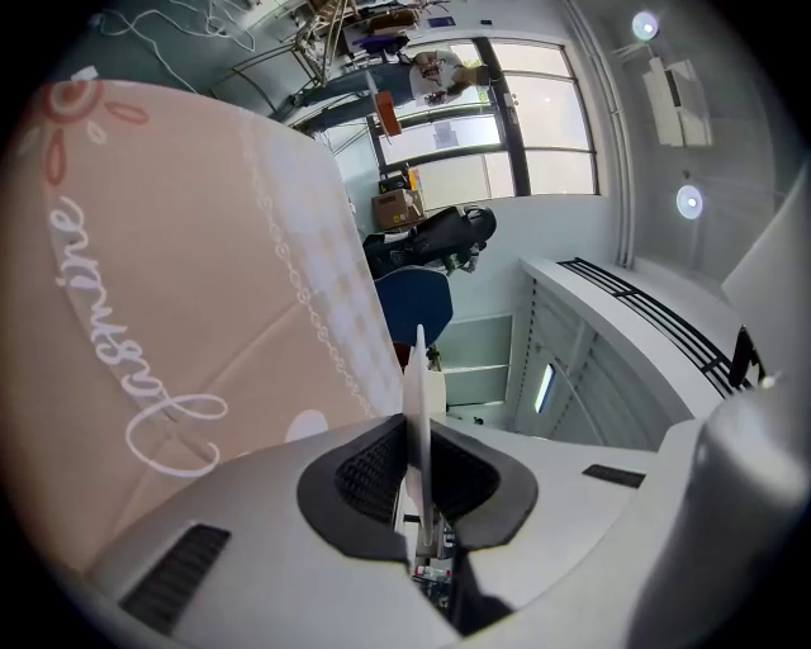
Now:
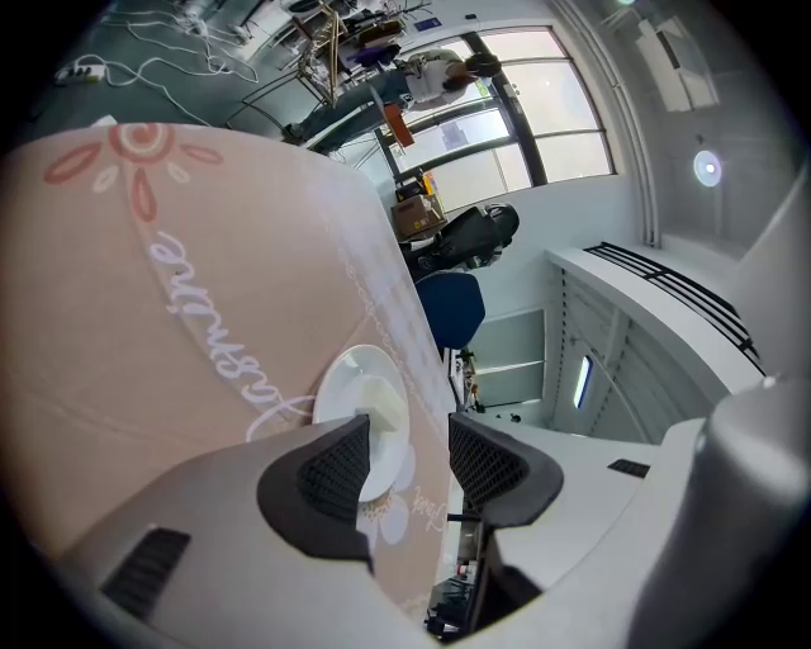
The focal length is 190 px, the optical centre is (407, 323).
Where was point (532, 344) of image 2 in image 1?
[499, 348]
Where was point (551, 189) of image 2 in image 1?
[534, 201]
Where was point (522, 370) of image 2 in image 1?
[487, 373]
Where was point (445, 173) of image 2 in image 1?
[431, 171]
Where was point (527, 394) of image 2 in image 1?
[491, 396]
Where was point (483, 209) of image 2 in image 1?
[462, 210]
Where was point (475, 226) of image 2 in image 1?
[452, 225]
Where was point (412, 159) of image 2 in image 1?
[400, 152]
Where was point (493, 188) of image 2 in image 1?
[477, 192]
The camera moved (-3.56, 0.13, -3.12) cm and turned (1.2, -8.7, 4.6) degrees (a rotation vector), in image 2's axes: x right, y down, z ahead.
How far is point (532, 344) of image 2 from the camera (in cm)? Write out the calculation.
Match in image 1: (499, 348)
Lens distortion: too large to triangulate
Depth: about 393.6 cm
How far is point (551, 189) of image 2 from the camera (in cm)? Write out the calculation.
Match in image 1: (534, 201)
Lens distortion: too large to triangulate
Depth: about 240.9 cm
